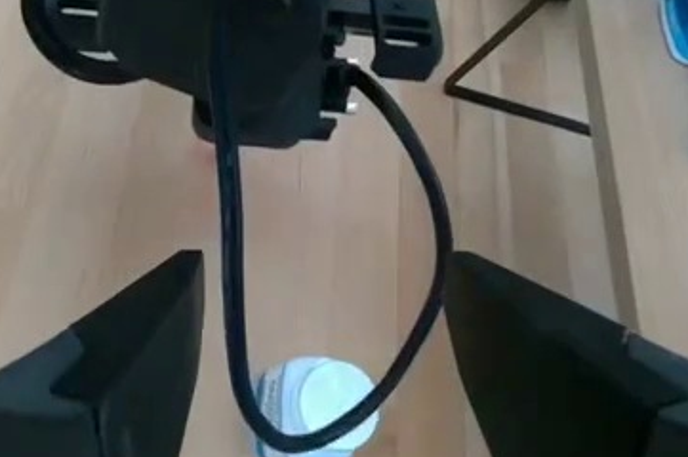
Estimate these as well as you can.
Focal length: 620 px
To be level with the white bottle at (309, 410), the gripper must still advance 12.4 centimeters.
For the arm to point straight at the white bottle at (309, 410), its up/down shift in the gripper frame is 13.8 centimeters down.
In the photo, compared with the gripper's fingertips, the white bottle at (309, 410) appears lower.
